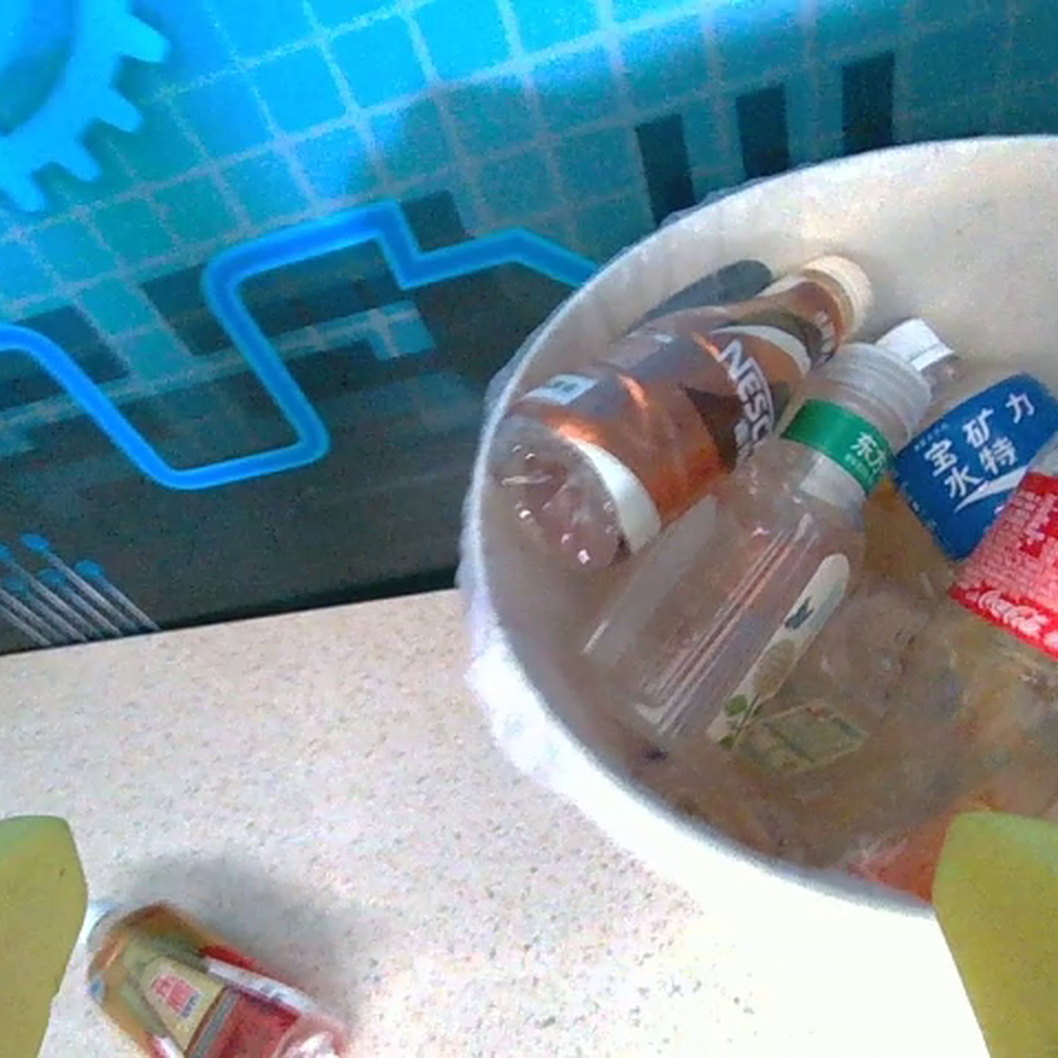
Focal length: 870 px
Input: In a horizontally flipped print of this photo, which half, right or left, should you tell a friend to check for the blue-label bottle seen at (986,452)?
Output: left
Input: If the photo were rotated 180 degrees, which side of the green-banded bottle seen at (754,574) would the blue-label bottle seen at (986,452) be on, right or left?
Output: left
